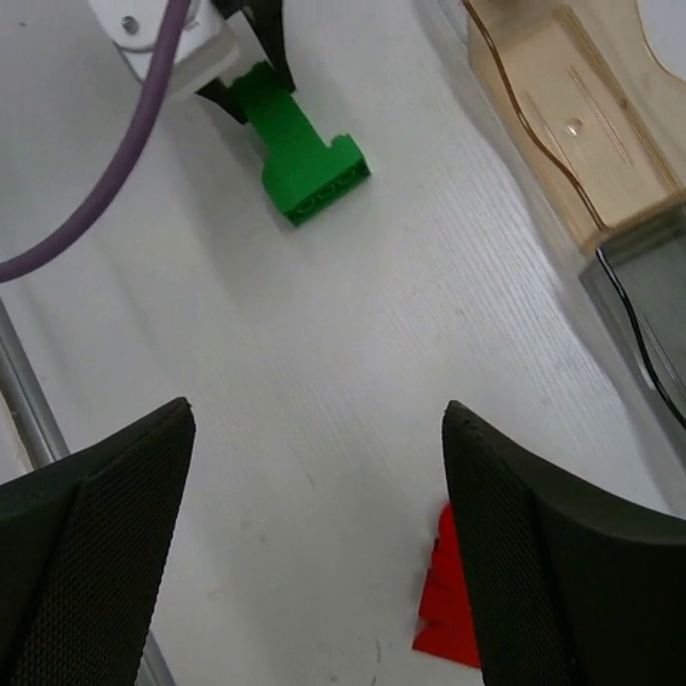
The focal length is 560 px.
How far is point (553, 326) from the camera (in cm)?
35.1
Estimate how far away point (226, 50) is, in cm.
22.7
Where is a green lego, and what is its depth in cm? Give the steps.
Position in the image: (307, 175)
Opposite edges: (246, 75), (333, 201)
Size in pixels = sqrt((333 - 246)**2 + (201 - 75)**2) = 153 px
Real size ~ 10.0 cm
Distance from the camera = focal length * real size / size in pixels = 560 * 10.0 / 153 = 36.6 cm
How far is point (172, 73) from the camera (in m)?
0.22
